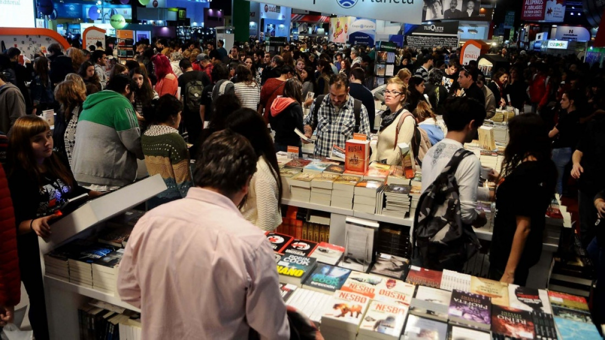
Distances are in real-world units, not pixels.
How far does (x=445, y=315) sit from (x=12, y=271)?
2.05 m

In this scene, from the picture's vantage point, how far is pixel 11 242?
229 centimetres

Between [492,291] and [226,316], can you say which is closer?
[226,316]

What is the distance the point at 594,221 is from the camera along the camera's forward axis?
4566mm

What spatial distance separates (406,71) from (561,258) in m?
4.69

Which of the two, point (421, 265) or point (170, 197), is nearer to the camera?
point (421, 265)

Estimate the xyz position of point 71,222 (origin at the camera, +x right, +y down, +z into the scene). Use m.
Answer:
(-1.15, 0.26, 2.39)

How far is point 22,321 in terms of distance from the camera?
3084 mm

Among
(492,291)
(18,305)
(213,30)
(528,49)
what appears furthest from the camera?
(528,49)

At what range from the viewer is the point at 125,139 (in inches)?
153

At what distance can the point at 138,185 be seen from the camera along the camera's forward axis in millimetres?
2625

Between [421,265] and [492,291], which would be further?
[421,265]

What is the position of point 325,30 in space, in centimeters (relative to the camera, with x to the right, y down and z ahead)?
(203, -1241, 4253)

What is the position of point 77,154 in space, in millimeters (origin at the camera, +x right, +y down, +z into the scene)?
(-1838, -130, 3916)

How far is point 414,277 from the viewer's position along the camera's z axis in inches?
94.1

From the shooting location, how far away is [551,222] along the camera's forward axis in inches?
122

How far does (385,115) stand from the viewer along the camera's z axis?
16.0 ft

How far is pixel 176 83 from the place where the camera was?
730cm

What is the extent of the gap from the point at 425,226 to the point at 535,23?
42007 millimetres

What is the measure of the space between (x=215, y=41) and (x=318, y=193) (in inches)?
571

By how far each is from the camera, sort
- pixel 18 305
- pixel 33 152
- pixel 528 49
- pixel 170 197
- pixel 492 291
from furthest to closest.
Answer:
pixel 528 49
pixel 170 197
pixel 18 305
pixel 33 152
pixel 492 291

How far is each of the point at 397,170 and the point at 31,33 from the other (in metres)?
12.2

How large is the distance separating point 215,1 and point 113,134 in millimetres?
29285
